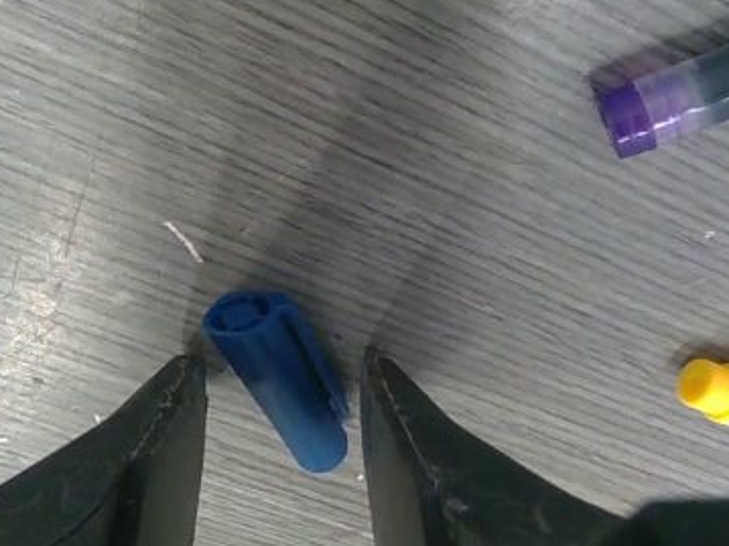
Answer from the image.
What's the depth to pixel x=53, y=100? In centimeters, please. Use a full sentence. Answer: From the viewpoint of this photo, pixel x=53, y=100 is 11.2cm away.
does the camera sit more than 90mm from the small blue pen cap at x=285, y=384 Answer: Yes
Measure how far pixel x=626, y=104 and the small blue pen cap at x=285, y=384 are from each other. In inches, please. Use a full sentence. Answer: The small blue pen cap at x=285, y=384 lies at a distance from pixel x=626, y=104 of about 2.8in.
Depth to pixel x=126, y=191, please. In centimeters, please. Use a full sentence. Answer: Relative to the camera, pixel x=126, y=191 sits at a depth of 12.2cm.
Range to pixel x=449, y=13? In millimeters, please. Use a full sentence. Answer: From the lens, pixel x=449, y=13 is about 106mm away.
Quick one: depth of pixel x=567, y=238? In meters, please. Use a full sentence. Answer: Looking through the camera, pixel x=567, y=238 is about 0.131m away.
